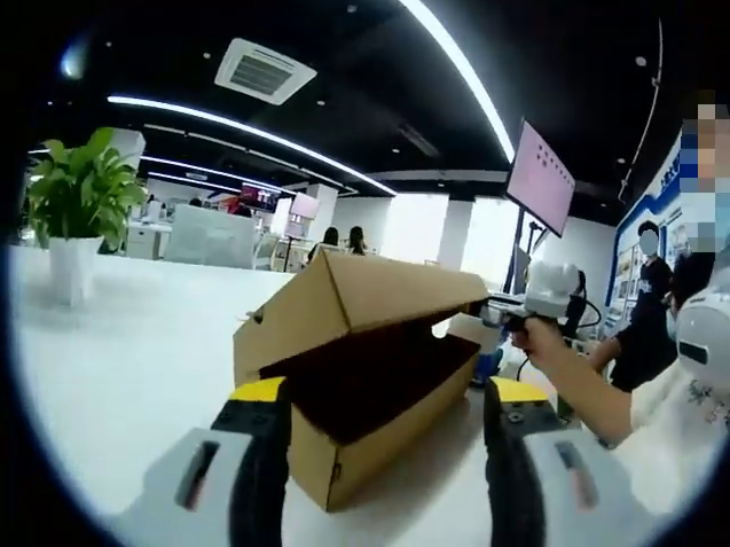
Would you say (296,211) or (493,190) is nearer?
(296,211)

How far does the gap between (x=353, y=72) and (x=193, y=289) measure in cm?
253.5

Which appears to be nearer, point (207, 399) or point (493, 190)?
point (207, 399)

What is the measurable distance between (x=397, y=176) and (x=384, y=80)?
8.908 feet

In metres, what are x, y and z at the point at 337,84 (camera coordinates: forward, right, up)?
(2.077, -0.354, 2.116)

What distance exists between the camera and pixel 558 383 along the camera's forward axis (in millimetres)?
227

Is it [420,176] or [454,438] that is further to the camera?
[420,176]

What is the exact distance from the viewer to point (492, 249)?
414.1 centimetres

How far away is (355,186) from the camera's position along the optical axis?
5.55 metres

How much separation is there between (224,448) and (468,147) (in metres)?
3.92

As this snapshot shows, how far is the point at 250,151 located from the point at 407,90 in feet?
11.91

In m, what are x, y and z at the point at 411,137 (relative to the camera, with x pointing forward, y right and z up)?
(3.126, 0.664, 2.033)

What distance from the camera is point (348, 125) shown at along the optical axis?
10.023 ft

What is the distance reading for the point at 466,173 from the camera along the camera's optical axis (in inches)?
153.13

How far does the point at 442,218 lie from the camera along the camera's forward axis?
15.991ft

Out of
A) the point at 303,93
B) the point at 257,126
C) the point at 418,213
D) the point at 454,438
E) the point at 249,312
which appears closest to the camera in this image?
the point at 454,438

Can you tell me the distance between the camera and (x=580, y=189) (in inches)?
102.27

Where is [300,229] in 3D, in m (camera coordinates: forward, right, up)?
(3.787, -1.048, 0.706)

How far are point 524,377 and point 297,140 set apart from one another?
4.37 meters

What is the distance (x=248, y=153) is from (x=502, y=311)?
219.11 inches

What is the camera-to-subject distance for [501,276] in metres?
3.95

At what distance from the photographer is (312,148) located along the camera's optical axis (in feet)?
12.92

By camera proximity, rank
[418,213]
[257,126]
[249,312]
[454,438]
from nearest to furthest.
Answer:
[454,438] < [249,312] < [257,126] < [418,213]
